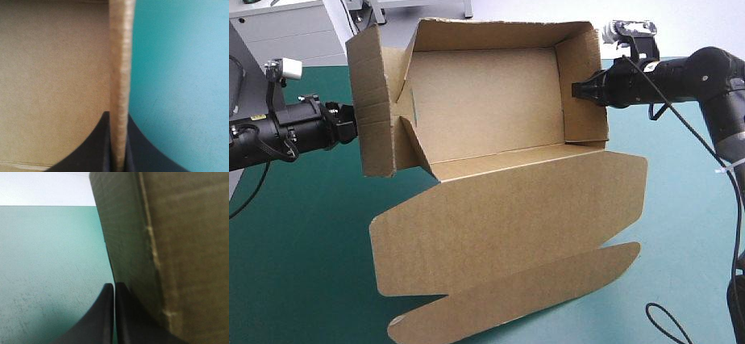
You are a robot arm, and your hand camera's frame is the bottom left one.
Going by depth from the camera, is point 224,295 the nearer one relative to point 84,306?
Yes
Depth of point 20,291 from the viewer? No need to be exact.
39 cm
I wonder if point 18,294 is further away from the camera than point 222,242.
Yes
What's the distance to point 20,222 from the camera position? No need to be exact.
52 cm
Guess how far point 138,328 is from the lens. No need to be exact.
7 cm
